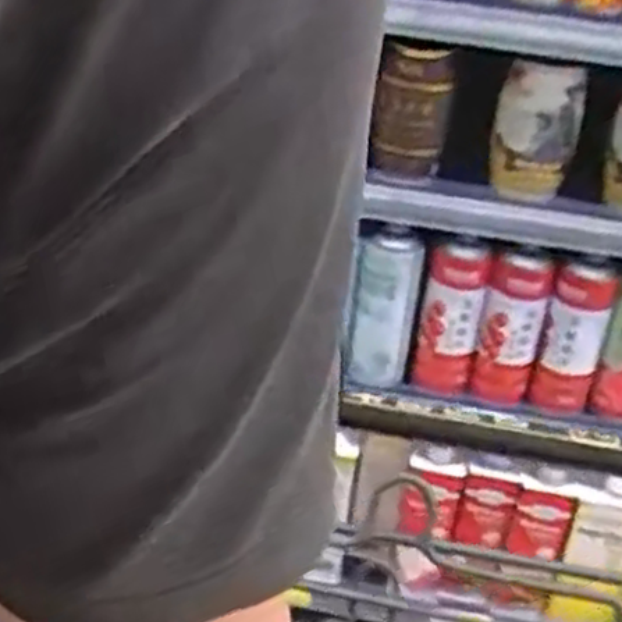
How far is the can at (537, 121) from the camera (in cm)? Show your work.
Opposite edges: (548, 64), (523, 200)
True span ≈ 17.1 cm
Span in pixels = √((548 - 523)² + (200 - 64)²) = 138 px
Focal length ≈ 1030 px
Distance from the camera = focal length × true span / span in pixels = 1030 × 17.1 / 138 = 127.6 cm
